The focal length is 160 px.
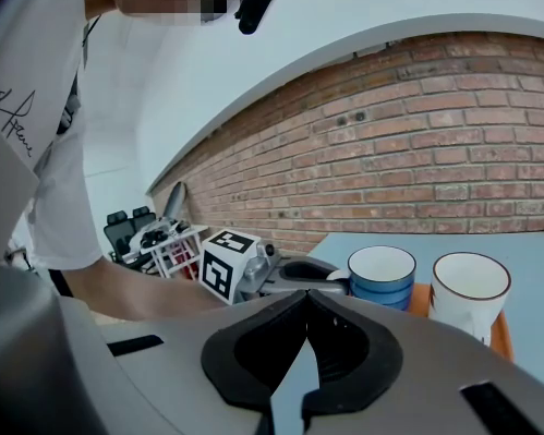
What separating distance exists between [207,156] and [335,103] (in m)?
1.005

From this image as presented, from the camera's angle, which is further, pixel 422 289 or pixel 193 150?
pixel 193 150

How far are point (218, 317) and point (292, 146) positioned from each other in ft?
2.332

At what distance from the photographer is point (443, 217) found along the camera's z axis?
35.6cm

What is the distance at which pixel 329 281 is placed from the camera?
17.9cm

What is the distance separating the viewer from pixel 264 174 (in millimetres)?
848

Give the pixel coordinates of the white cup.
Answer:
(468, 292)

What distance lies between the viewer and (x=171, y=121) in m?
1.248

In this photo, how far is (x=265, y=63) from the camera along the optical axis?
0.493 m

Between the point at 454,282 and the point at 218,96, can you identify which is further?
the point at 218,96

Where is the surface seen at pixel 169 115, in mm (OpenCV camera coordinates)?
(-959, -892, 1269)

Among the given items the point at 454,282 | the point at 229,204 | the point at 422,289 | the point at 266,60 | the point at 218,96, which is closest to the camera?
the point at 454,282

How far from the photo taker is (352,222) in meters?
0.596

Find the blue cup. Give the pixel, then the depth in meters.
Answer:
(382, 276), 0.152 meters

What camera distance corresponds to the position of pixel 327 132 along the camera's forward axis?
55.4cm

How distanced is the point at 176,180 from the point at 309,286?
83.57 inches

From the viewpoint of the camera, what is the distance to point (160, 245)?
1.251 metres

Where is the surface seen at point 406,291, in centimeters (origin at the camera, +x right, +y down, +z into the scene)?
(12.8, 7.6, 12.1)

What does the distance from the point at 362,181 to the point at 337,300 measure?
0.549 meters
